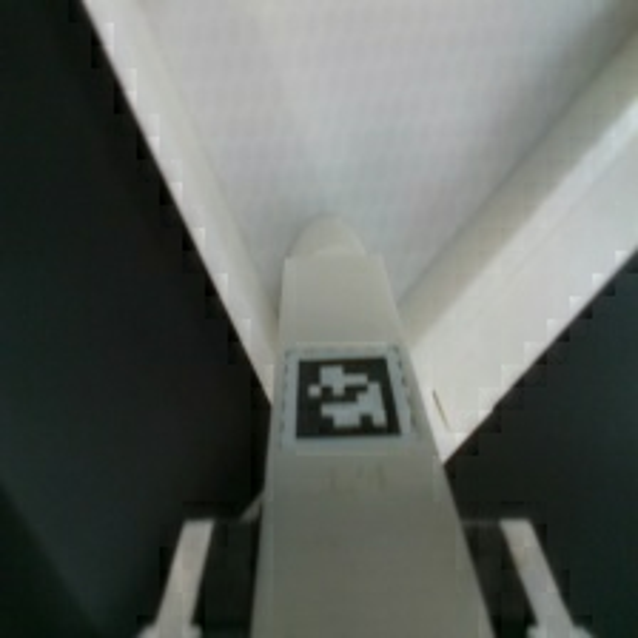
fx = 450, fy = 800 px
**Question:** Need depth of the slab located at (528, 200) from the camera.
(1) 3.3 inches (2) 1.0 inches (3) 5.9 inches (4) 1.9 inches
**Answer:** (3)

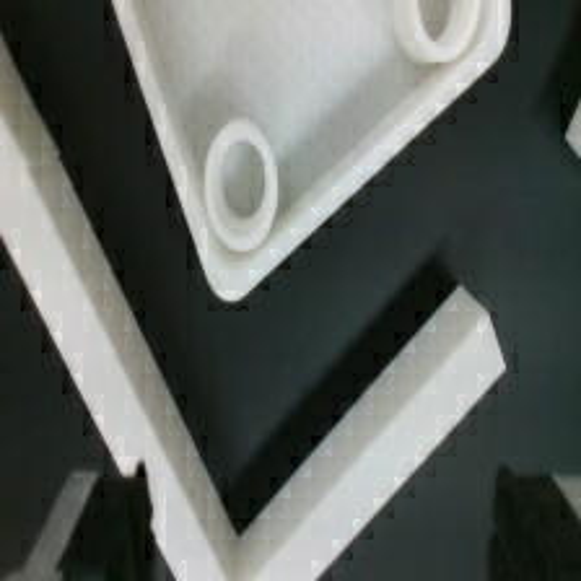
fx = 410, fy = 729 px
**Question:** Need depth of the round socket located at (239, 182) from the camera.
(1) 21.6 inches (2) 13.3 inches (3) 5.1 inches (4) 8.2 inches
**Answer:** (4)

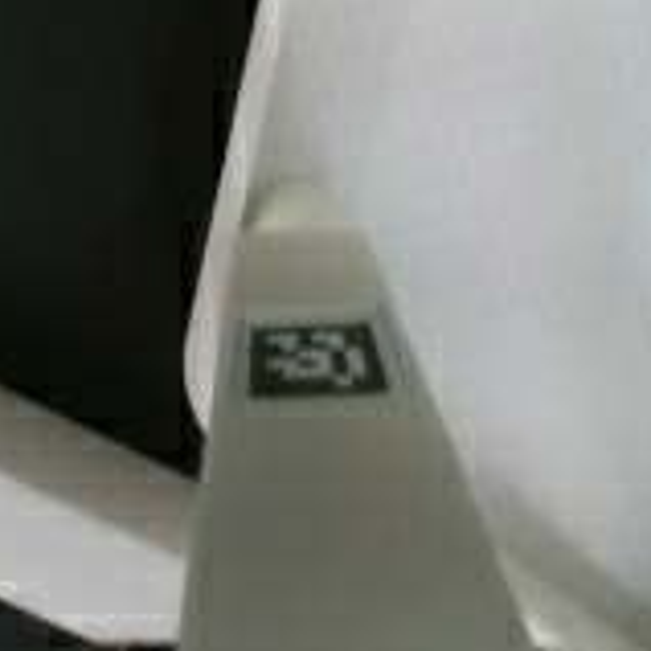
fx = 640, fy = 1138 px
**Question:** Need depth of the white slab located at (558, 264) from the camera.
(1) 4.0 inches (2) 29.0 inches (3) 14.9 inches (4) 7.7 inches
**Answer:** (4)

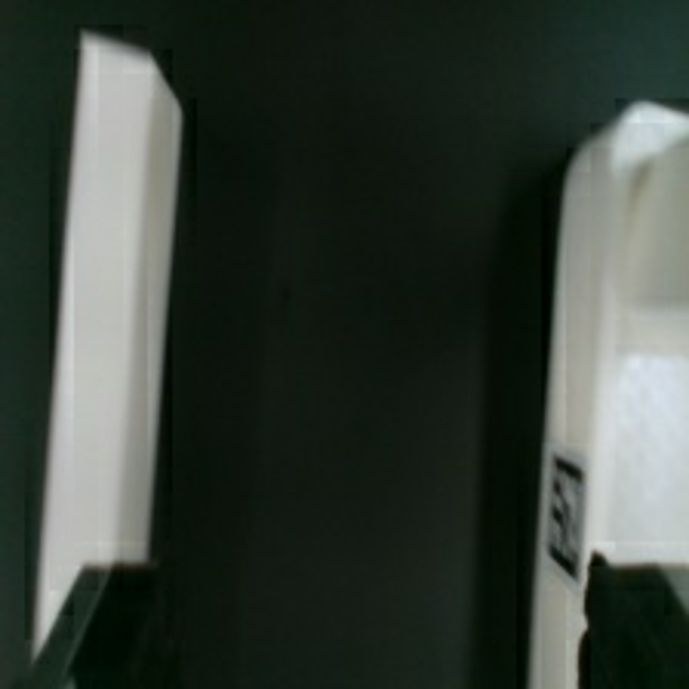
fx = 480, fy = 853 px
**Question:** Need depth of the plain white block located at (109, 309) from the camera.
(1) 2.5 inches (2) 3.7 inches (3) 5.5 inches
**Answer:** (3)

